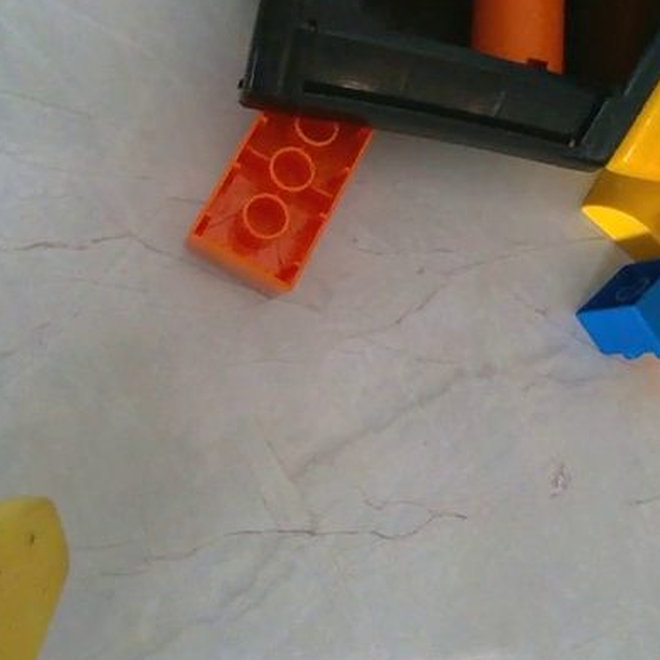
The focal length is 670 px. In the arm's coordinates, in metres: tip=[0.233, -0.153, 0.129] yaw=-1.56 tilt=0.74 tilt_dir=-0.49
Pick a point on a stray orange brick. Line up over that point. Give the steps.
Stray orange brick: pixel (261, 222)
Where the gripper would land: (240, 463)
Offset right in the image ~ -0.001 m
Offset up in the image ~ 0.067 m
Image right, in the arm's axes = (cos(yaw), sin(yaw)) = (cos(-1.56), sin(-1.56)) = (0.011, -1.000)
Image up, in the arm's axes = (-sin(yaw), cos(yaw)) = (1.000, 0.011)
Move = offset right * image right + offset up * image up = -0.001 * (0.011, -1.000) + 0.067 * (1.000, 0.011) = (0.067, 0.002) m
Goal = tip + move = (0.233, -0.153) + (0.067, 0.002) = (0.300, -0.151) m
Distance to move = sqrt(0.067**2 + 0.002**2) = 0.067 m
Lined up already (within 0.02 m)? 0.067 >= 0.02, so no
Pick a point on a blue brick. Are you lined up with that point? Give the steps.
Blue brick: pixel (654, 302)
Where the gripper would land: (240, 463)
Offset right in the image ~ 0.127 m
Offset up in the image ~ 0.050 m
Image right, in the arm's axes = (cos(yaw), sin(yaw)) = (cos(-1.56), sin(-1.56)) = (0.011, -1.000)
Image up, in the arm's axes = (-sin(yaw), cos(yaw)) = (1.000, 0.011)
Move = offset right * image right + offset up * image up = 0.127 * (0.011, -1.000) + 0.050 * (1.000, 0.011) = (0.051, -0.126) m
Goal = tip + move = (0.233, -0.153) + (0.051, -0.126) = (0.284, -0.279) m
Distance to move = sqrt(0.051**2 + (-0.126)**2) = 0.136 m
Lined up (within 0.02 m)? 0.136 >= 0.02, so no
